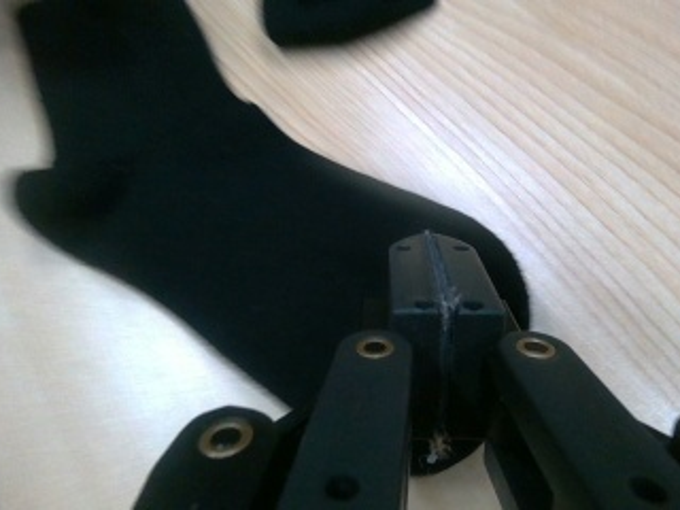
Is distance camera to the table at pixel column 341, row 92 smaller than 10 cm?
No

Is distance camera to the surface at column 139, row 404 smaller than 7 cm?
No

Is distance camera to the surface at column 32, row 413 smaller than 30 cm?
Yes

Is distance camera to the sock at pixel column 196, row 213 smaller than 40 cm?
Yes

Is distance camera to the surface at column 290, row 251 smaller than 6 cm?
No

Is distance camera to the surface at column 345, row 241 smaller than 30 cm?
Yes

